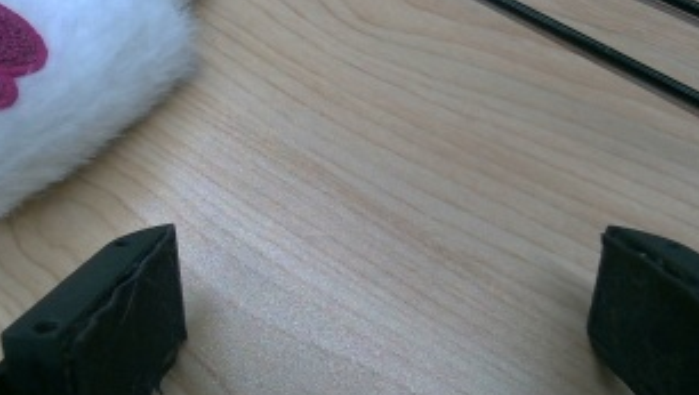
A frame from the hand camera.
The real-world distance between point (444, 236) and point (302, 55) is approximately 6.5 centimetres.
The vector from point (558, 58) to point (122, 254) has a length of 12.1 centimetres.
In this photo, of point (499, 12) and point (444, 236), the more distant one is point (499, 12).
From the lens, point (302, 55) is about 13.9 centimetres away.
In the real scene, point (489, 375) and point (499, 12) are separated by 10.4 centimetres, point to point.
